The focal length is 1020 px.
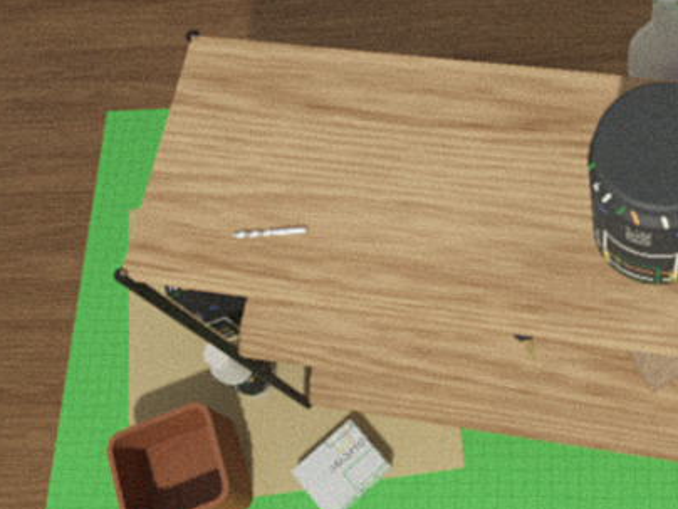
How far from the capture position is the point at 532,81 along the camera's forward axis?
29.53 inches

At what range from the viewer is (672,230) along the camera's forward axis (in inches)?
22.61

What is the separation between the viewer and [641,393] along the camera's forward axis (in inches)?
34.49

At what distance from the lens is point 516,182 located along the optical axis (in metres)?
0.73

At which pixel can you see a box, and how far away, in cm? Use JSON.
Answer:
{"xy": [341, 469], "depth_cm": 114.7}

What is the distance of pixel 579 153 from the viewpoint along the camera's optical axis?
0.72m

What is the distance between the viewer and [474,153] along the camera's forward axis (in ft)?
2.44

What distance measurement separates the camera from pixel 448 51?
7.938 ft

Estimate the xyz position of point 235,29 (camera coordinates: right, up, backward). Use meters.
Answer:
(-0.249, 0.553, -2.592)

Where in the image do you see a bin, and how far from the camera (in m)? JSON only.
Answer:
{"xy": [178, 472], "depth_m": 1.222}

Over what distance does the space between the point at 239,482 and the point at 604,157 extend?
2.330 feet

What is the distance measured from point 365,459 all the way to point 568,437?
0.23m

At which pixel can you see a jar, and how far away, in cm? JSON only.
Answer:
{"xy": [662, 182], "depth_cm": 56.0}

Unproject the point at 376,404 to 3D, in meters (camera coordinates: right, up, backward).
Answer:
(0.044, -0.172, -1.177)

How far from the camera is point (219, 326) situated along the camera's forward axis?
1.23 meters
